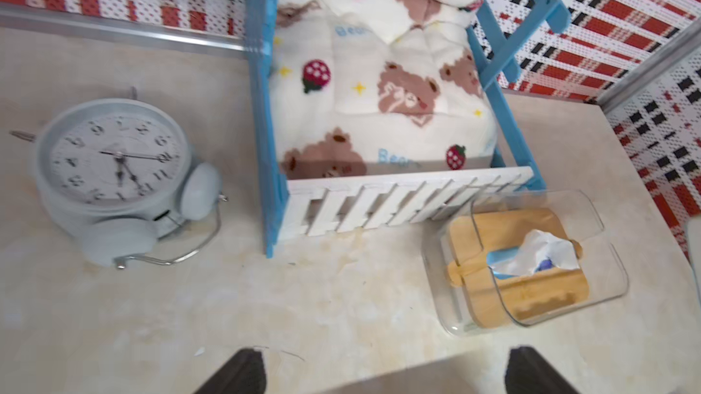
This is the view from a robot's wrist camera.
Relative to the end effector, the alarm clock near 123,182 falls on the left.
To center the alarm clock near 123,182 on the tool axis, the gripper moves 209 millimeters left and 31 millimeters down.
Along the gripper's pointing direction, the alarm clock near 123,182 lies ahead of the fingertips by 173 millimeters.
